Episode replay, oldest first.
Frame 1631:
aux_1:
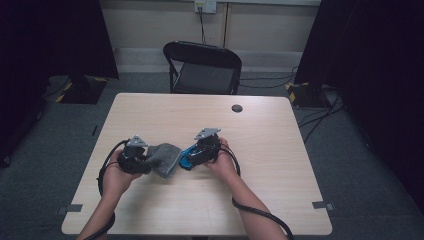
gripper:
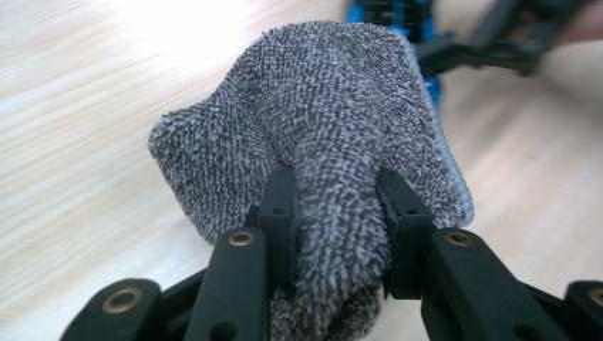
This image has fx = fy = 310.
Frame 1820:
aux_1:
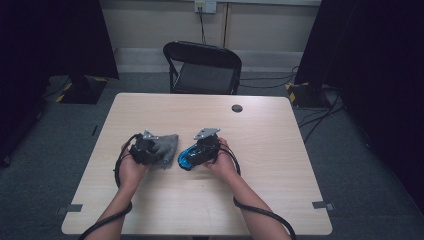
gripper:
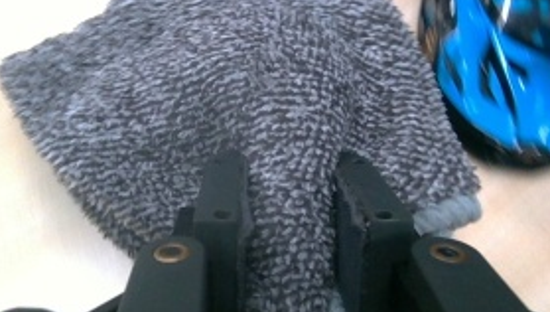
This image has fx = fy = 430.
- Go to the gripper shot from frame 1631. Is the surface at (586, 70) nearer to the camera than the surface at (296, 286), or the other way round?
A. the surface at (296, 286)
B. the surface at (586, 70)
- A. the surface at (296, 286)
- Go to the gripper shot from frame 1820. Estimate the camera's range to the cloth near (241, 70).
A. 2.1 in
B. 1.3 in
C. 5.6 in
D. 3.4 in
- D. 3.4 in
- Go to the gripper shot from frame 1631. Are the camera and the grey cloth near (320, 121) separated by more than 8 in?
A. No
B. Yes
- A. No
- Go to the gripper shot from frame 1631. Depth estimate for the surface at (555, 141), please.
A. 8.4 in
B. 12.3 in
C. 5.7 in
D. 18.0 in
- A. 8.4 in
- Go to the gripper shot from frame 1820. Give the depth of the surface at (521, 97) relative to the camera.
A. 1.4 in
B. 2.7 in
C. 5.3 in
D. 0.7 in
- C. 5.3 in
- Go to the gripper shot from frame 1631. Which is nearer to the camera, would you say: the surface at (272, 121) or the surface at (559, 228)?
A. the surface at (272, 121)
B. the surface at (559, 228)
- A. the surface at (272, 121)
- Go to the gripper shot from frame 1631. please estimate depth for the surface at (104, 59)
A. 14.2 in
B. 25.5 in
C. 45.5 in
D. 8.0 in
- D. 8.0 in
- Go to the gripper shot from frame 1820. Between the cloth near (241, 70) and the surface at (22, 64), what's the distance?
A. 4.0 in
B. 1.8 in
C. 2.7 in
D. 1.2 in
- C. 2.7 in
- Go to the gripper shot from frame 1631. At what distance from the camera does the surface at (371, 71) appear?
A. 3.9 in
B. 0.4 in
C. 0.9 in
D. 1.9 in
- A. 3.9 in
